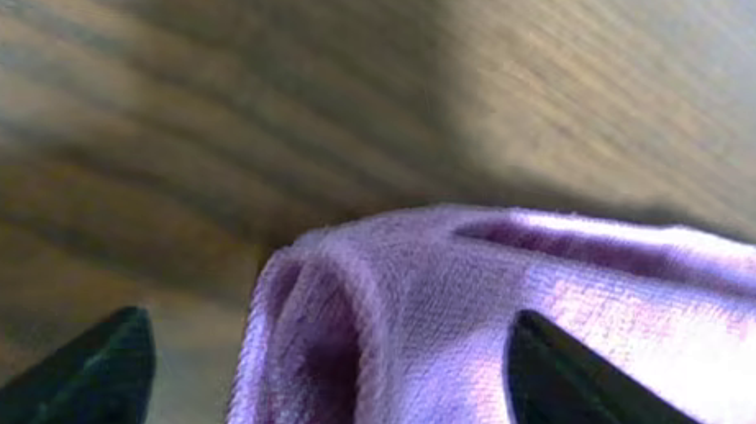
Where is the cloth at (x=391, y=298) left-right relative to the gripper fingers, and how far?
right 0.5 in

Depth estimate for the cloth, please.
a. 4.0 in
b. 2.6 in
a. 4.0 in

